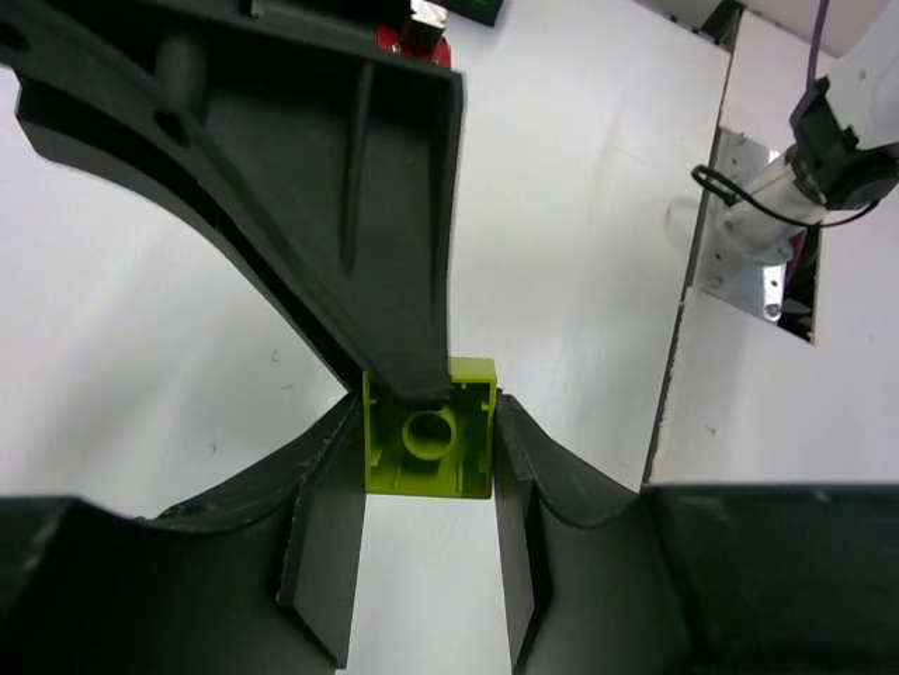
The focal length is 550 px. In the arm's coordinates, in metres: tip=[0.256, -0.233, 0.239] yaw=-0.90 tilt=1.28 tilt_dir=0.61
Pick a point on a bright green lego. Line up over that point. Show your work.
Bright green lego: pixel (423, 453)
Going straight down, the gripper lands at: (429, 406)
Gap right in the picture ~ -0.003 m
Gap up in the picture ~ -0.015 m
Picture right, in the arm's axes = (cos(yaw), sin(yaw)) = (cos(-0.90), sin(-0.90)) = (0.622, -0.783)
Picture up, in the arm's axes = (-sin(yaw), cos(yaw)) = (0.783, 0.622)
Move = gap right * picture right + gap up * picture up = -0.003 * (0.622, -0.783) + (-0.015) * (0.783, 0.622) = (-0.014, -0.007) m
New position = tip + move = (0.256, -0.233) + (-0.014, -0.007) = (0.242, -0.240) m
Length of the move = sqrt((-0.014)**2 + (-0.007)**2) = 0.016 m
Lined up already (within 0.02 m)? 0.016 < 0.02, so yes
